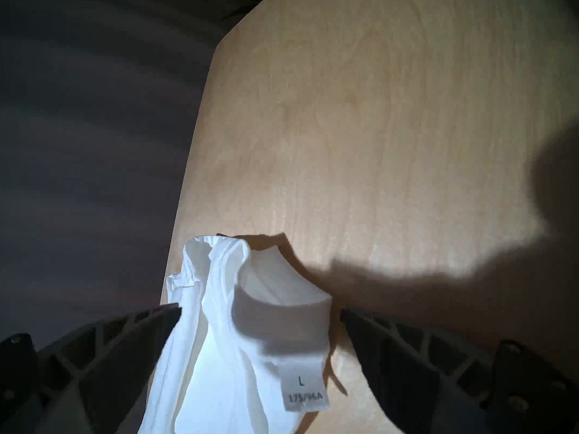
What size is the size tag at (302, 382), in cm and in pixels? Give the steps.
True size ≈ 2.1 cm
Endpoints: (300, 363), (307, 411)
Size in pixels = √((307 − 300)² + (411 − 363)²) = 49 px
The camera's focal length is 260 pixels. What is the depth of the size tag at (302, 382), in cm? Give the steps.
Distance from the camera = focal length × true size ÷ size in pixels = 260 × 2.1 ÷ 49 = 11.1 cm
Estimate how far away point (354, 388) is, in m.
0.11
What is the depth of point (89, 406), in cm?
5.8
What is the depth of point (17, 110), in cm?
55.8
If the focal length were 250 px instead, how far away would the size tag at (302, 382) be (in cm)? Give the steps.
Distance from the camera = focal length × true size ÷ size in pixels = 250 × 2.1 ÷ 49 = 10.7 cm
